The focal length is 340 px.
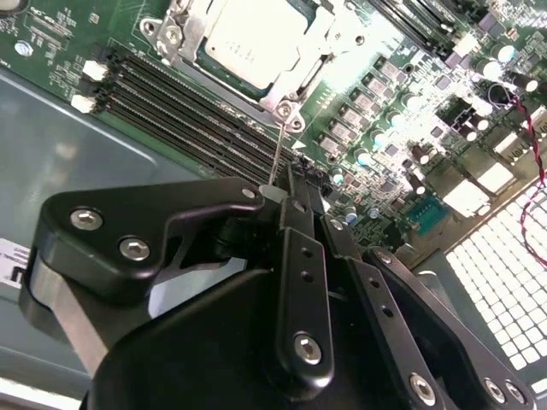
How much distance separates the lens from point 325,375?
0.060 m

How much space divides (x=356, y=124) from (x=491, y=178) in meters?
0.082

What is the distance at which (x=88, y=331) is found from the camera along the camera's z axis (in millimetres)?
64

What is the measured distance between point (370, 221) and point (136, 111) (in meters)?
0.169

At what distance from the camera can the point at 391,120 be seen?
192 millimetres

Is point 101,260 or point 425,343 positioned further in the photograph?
point 425,343

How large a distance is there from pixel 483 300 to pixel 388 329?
130 millimetres

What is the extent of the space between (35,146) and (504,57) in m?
0.265

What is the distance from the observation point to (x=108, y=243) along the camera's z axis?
0.069m

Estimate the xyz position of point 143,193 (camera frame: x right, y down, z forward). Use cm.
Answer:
(-3.3, -0.3, 8.7)

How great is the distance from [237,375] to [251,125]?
161mm

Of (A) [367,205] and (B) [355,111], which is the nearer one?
(B) [355,111]

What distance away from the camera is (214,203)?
0.321ft

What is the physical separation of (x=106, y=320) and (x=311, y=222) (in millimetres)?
70

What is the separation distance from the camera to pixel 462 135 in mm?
196

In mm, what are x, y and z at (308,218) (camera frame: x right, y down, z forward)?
(12, 5, 117)

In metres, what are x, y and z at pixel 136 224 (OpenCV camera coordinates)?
(-0.031, 0.005, 0.077)

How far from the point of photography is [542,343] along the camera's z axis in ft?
0.472

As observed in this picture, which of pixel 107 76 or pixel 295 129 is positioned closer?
pixel 107 76

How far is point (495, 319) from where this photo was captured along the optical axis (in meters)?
0.165

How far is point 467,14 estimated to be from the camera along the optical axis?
16.1 centimetres

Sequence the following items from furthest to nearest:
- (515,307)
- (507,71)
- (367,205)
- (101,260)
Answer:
(367,205), (507,71), (515,307), (101,260)

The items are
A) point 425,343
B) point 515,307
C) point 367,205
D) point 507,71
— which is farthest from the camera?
point 367,205
